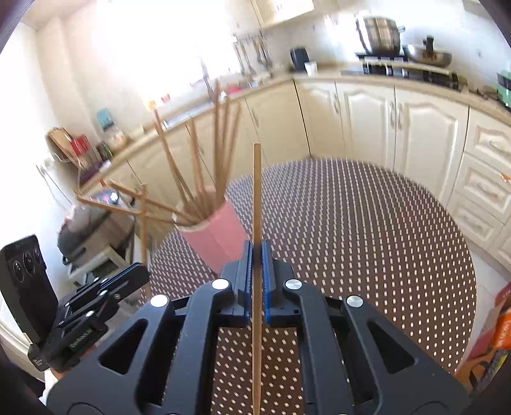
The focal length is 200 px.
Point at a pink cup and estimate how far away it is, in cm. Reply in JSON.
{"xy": [217, 236], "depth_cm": 24.5}
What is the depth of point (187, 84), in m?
1.530
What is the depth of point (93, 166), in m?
0.988
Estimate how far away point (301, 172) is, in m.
0.428
